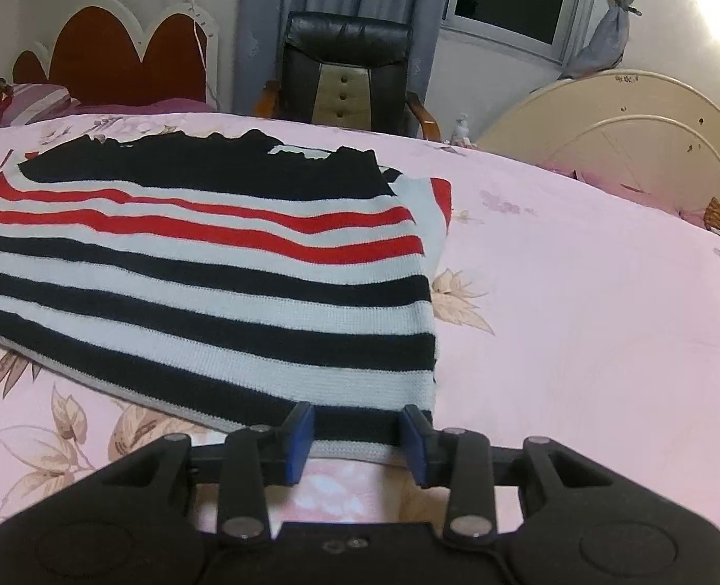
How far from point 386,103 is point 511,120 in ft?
1.849

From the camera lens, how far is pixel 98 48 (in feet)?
4.134

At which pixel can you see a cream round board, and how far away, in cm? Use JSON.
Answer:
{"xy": [643, 144], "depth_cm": 130.3}

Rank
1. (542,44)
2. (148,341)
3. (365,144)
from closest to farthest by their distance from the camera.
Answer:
1. (148,341)
2. (365,144)
3. (542,44)

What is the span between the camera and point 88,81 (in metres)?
1.350

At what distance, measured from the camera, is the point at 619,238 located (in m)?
0.348

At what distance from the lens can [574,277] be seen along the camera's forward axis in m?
0.277

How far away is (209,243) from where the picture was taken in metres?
0.227

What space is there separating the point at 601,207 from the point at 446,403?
1.237 feet

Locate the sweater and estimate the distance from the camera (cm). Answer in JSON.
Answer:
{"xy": [202, 284], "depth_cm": 20.3}

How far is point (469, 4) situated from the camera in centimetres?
122.6

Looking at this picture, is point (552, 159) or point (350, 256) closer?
point (350, 256)

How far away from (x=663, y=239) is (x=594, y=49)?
4.376 feet

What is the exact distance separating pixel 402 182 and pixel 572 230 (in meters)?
0.176

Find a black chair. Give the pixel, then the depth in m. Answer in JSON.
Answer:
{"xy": [347, 71], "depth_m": 1.199}

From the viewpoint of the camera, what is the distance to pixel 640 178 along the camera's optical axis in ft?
4.607

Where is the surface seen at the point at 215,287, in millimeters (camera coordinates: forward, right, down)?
(202, -79, -4)

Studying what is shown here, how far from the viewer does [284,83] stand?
1215 mm

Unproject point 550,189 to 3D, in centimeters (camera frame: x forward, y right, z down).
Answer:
(40.7, 22.4, -12.6)

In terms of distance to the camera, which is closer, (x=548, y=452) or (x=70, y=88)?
(x=548, y=452)
